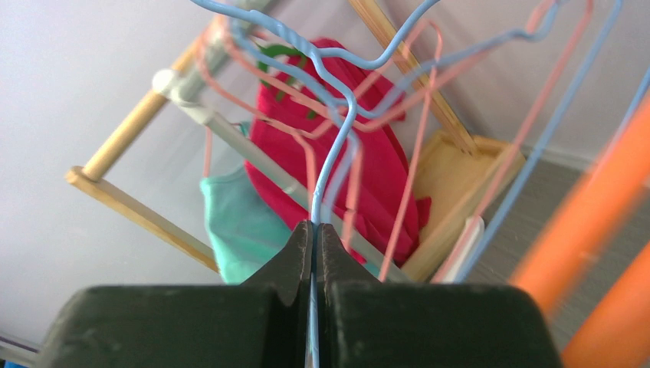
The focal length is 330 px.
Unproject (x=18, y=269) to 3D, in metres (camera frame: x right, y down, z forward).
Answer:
(-0.612, 0.164, 0.662)

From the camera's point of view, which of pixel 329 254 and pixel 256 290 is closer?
pixel 256 290

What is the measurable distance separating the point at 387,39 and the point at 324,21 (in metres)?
0.160

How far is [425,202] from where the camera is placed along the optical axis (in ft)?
2.473

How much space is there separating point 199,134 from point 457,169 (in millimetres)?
573

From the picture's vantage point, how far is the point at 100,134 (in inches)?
24.63

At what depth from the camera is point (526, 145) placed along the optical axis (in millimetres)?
653

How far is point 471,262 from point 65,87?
78.7 cm

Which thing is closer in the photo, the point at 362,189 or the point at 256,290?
the point at 256,290

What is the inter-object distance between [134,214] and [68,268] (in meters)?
0.316

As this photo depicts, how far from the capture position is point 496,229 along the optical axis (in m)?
0.600

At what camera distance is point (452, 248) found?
64.7 centimetres

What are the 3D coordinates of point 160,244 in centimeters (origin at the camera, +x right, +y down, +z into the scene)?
(-35.5, 12.4, 73.1)

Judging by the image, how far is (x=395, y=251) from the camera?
0.641 metres

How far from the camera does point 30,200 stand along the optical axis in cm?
62.8

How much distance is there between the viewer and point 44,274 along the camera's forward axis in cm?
68.0

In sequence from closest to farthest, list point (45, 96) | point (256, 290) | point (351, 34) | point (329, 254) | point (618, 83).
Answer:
point (256, 290), point (329, 254), point (618, 83), point (45, 96), point (351, 34)
